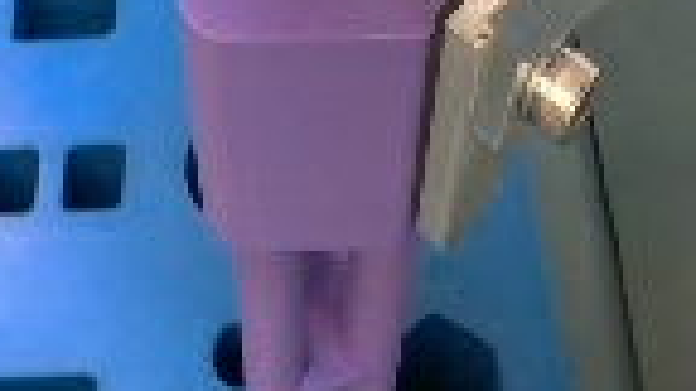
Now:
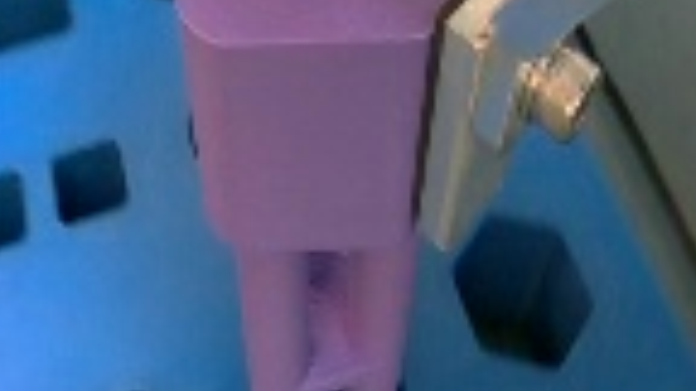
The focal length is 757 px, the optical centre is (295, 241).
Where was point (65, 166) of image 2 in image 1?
[77, 157]
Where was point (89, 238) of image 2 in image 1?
[84, 227]
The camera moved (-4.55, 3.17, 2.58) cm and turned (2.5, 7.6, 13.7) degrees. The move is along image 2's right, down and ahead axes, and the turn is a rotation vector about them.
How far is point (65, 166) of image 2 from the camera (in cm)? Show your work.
In image 1: (77, 157)
Lens distortion: small, but non-square pixels can throw off triangulation
Estimated depth ≈ 25.3 cm
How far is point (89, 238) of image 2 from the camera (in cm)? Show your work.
In image 1: (84, 227)
Lens distortion: small
With the camera's turn undone = (84, 227) rotated by (-2.5, -7.6, -13.7) degrees = (-22, 325)
Disparity in x = -22 - 89 = -111 px
Pixels from centre = -22 - 295 = -317 px
Depth = (focal length × move right - pixels from centre × move ahead) / disparity = (757 × (-4.55) - (-317) × 2.58) / (-111) = (-3444.35 - (-817.86)) / (-111) = -2626.49 / (-111) = 23.7 cm
